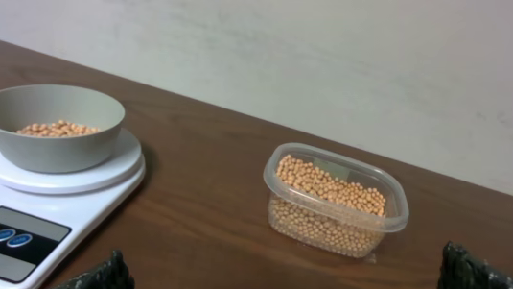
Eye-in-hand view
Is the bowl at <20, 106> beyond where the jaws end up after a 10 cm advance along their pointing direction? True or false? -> true
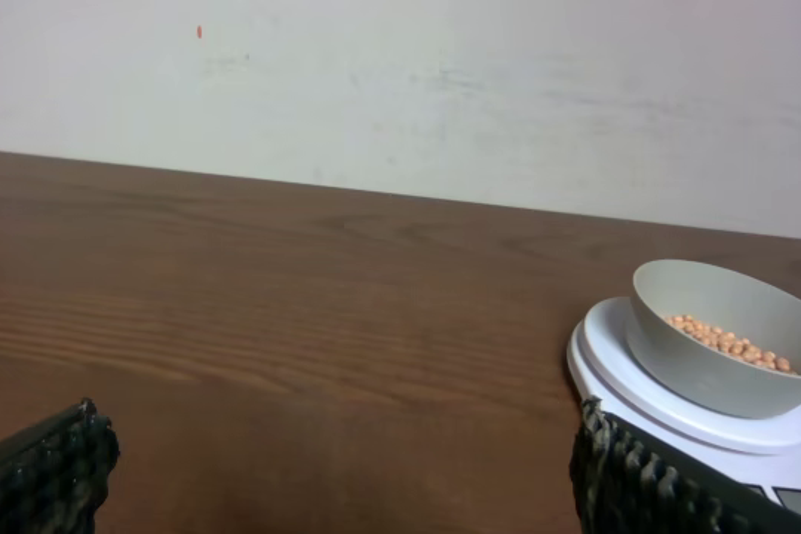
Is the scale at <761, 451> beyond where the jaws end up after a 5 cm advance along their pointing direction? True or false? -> true
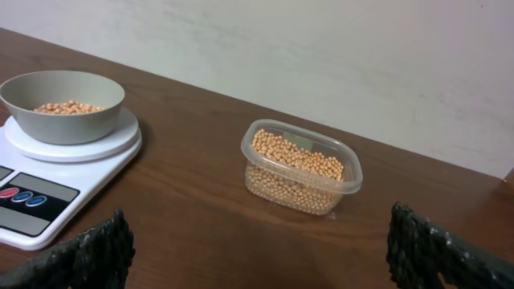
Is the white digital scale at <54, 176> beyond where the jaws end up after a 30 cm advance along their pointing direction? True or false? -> false
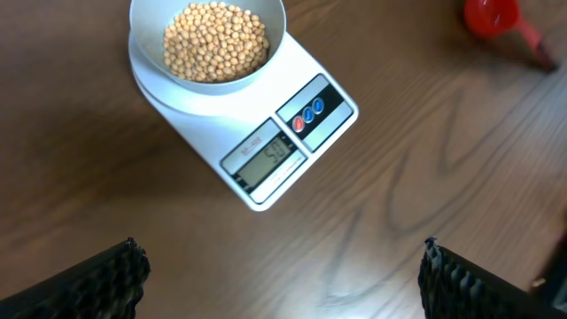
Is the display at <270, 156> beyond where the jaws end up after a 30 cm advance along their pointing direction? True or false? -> false
